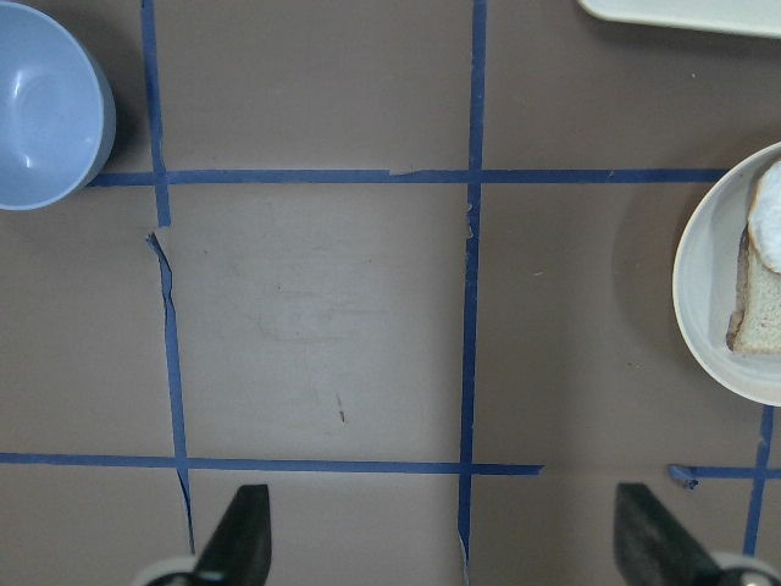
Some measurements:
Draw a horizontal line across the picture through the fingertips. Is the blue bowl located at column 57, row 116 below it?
no

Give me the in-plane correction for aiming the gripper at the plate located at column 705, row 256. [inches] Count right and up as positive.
(+8.6, +2.2)

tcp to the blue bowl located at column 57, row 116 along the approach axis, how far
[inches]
10.9

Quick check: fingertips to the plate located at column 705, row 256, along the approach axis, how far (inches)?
10.7

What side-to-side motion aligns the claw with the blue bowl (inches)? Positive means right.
-10.4

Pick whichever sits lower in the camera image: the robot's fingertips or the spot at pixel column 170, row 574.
the spot at pixel column 170, row 574

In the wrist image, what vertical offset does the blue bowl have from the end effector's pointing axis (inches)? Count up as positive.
+6.3

